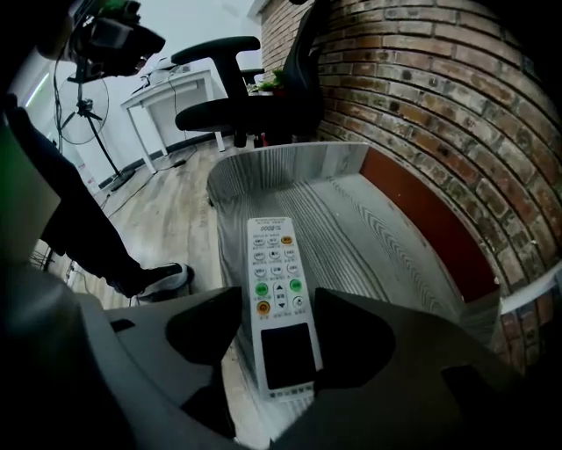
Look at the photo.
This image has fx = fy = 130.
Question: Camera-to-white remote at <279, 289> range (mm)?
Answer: roughly 97 mm

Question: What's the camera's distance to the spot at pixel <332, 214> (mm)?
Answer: roughly 176 mm

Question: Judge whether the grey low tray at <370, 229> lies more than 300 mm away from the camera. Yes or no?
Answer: no

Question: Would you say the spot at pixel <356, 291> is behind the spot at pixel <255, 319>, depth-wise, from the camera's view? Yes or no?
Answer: yes

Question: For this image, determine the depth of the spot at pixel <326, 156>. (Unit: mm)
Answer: roughly 198 mm

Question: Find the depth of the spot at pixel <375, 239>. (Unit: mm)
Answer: roughly 148 mm

